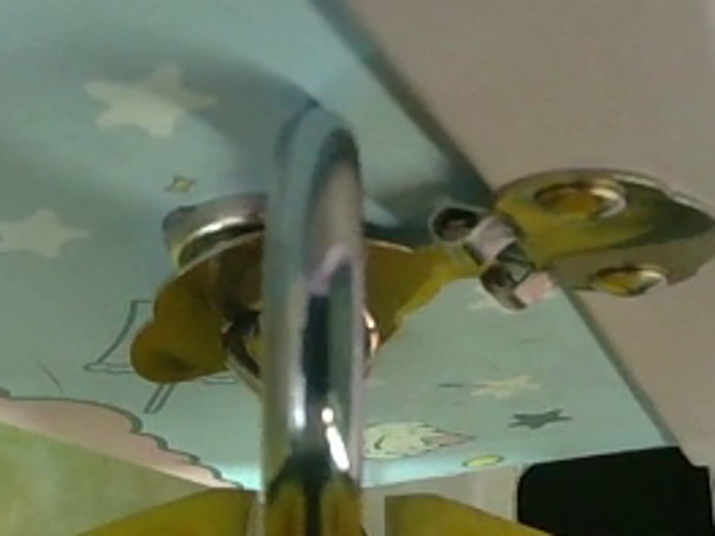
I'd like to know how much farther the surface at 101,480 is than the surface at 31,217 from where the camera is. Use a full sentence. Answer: Measured from the camera, the surface at 101,480 sits behind the surface at 31,217 by 7.5 cm.
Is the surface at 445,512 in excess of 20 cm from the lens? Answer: No.
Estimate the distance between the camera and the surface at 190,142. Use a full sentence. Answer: From the look of it, the surface at 190,142 is 8.0 cm from the camera.
